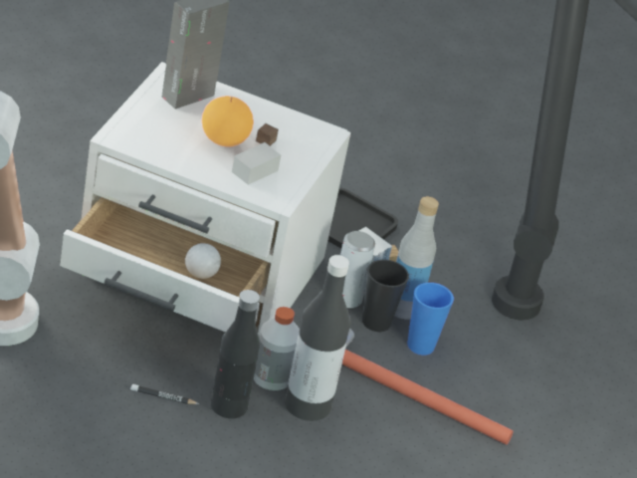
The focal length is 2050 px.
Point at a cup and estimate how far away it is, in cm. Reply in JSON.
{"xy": [428, 317], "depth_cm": 337.6}
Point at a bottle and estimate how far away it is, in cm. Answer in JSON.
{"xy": [319, 348], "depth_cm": 317.4}
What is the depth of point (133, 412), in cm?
322.1
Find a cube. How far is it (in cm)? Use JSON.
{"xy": [267, 134], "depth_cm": 334.1}
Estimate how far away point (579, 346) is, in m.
3.52
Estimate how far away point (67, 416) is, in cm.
319.1
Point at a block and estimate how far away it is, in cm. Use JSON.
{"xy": [256, 163], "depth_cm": 326.2}
